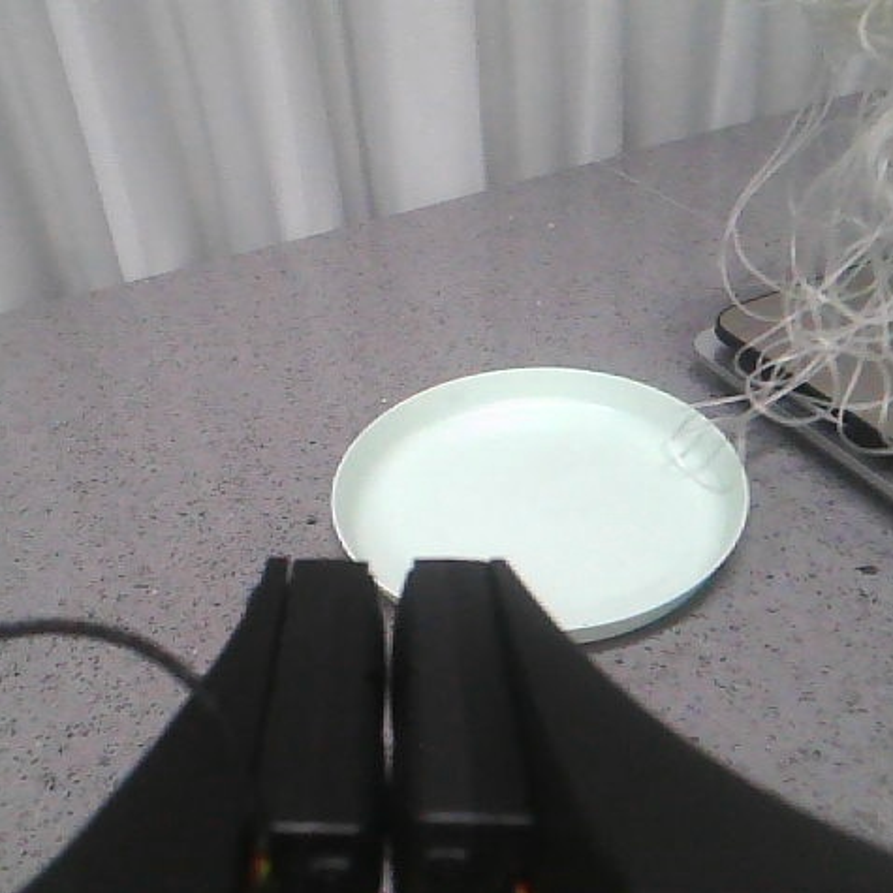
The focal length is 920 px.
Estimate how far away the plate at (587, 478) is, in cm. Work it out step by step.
Physical size ~ 18.3 cm
Edges: (349, 448), (735, 541)
Apparent size = sqrt((735 - 349)**2 + (541 - 448)**2) = 397 px
Depth = focal length * physical size / apparent size = 920 * 18.3 / 397 = 42.4 cm
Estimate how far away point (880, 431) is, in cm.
38.8
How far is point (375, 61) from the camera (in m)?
0.713
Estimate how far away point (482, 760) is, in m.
0.082
